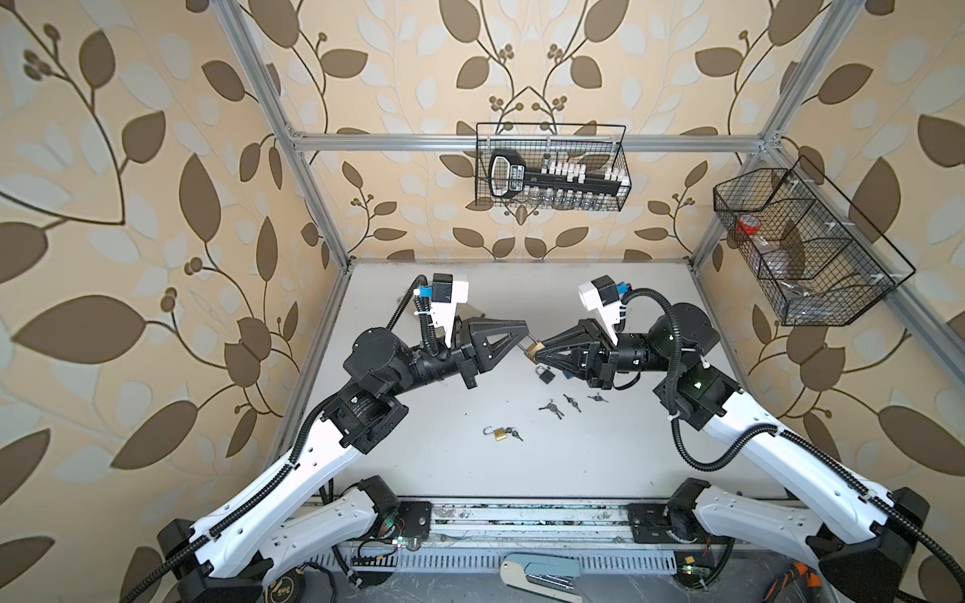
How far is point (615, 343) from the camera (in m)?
0.505
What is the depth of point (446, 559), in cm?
71.6
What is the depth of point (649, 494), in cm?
79.9
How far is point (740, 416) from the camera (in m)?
0.471
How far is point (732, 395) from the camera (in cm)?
49.1
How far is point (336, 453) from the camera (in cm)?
44.6
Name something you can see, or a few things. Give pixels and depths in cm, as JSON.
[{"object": "black padlock loose keys", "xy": [551, 405], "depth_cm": 90.9}, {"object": "aluminium base rail", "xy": [469, 536], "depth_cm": 73.9}, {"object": "brass padlock with keys", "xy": [499, 434], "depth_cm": 86.2}]
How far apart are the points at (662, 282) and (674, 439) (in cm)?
77.7
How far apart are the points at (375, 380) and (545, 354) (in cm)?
23.0
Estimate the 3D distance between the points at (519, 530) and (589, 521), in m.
0.146
